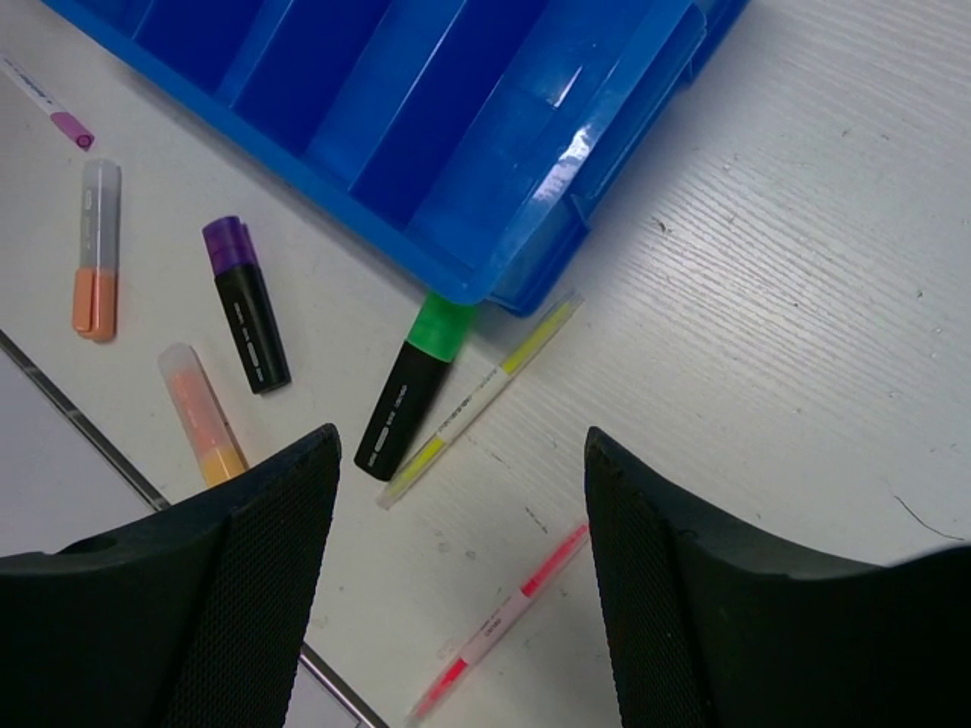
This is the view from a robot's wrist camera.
Q1. Ignoring left-right and up-down, how far ahead of the fingers along the approach axis is the green-black highlighter at (443, 322)?
A1. 12.7 cm ahead.

Q2. Ignoring left-right and up-down, how far ahead of the fingers along the approach axis is the pink-white pen at (513, 607)?
A2. 1.5 cm ahead.

Q3. Ignoring left-right and up-down, how far ahead of the fingers along the approach axis is the blue tray at (463, 129)?
A3. 20.7 cm ahead.

